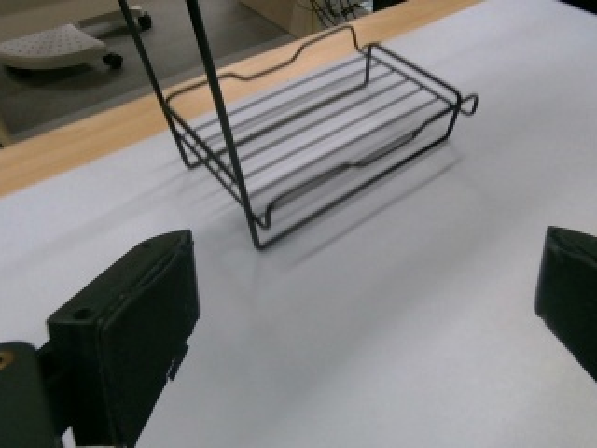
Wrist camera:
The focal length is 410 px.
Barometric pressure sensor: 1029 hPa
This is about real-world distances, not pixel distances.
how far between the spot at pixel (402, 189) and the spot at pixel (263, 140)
About 0.126 metres
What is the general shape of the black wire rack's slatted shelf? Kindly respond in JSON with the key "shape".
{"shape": "rectangular"}
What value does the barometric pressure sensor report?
1029 hPa
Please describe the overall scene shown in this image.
A dark metal wire rack stands on a white surface with a wood-toned edge. Two black gripper fingers are visible at the lower left and right of the view. Beyond the table, a grey floor, part of a wheeled chair base and some cables can be seen.
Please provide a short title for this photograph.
Wire Rack on a White Tabletop
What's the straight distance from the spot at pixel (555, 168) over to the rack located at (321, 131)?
About 0.195 metres
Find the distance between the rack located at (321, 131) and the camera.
About 0.356 metres
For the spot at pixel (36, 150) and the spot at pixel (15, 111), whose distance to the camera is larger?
The spot at pixel (15, 111)
